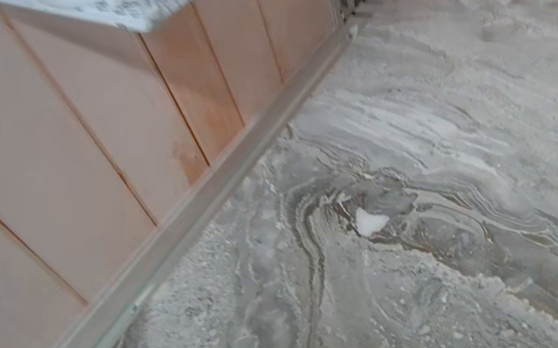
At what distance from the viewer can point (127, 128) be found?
1.104 feet

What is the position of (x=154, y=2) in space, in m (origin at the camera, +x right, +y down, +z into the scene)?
(-0.045, -0.061, 0.179)

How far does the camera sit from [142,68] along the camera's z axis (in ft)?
1.11

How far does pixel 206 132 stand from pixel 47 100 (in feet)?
0.39

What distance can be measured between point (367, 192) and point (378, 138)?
4.7 centimetres

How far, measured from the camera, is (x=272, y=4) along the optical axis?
421 millimetres

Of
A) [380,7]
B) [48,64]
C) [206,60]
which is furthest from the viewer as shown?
[380,7]

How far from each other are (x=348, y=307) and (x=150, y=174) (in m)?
0.20

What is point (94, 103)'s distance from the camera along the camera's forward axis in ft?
1.04

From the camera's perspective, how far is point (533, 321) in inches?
6.81

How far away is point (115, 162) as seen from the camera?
0.33 meters

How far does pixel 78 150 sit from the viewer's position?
31.4 cm

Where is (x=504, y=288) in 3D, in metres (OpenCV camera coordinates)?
(0.109, 0.053, 0.188)

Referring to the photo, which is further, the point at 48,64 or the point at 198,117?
the point at 198,117

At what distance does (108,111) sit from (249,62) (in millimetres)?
133

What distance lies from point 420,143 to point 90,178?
221 mm

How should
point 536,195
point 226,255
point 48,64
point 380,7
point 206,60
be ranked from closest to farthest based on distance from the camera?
point 536,195 < point 226,255 < point 48,64 < point 206,60 < point 380,7

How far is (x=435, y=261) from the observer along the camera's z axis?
21.0cm

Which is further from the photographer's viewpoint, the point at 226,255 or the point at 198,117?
the point at 198,117

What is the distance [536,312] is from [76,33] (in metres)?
0.30

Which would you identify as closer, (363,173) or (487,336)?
(487,336)

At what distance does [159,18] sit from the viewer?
0.18 meters

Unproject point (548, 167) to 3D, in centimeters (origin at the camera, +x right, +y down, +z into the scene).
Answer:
(15.8, -0.3, 22.3)
